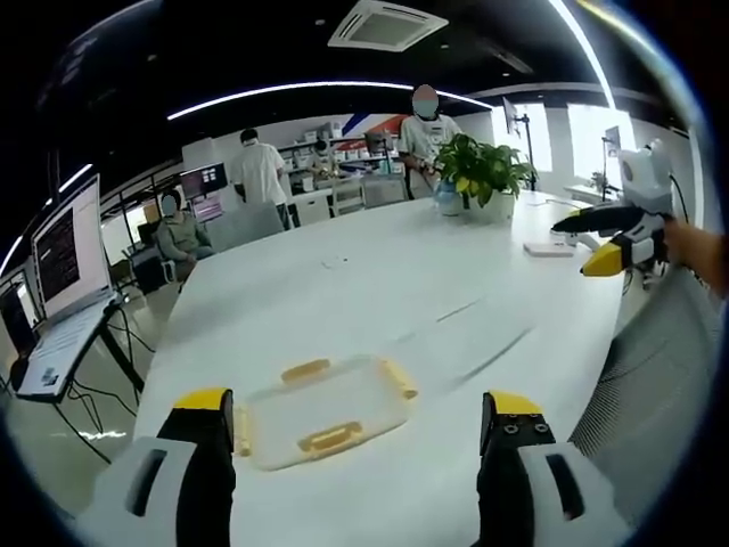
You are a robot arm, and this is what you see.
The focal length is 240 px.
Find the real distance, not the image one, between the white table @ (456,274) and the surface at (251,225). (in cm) 120.5 cm
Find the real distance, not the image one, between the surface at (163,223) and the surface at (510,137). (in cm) 353.4 cm
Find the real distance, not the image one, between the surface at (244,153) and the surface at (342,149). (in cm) 404.1 cm
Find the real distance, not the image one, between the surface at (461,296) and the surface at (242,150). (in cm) 270.2 cm
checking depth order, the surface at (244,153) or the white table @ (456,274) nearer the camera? the white table @ (456,274)
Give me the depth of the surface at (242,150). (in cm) 212.3 cm
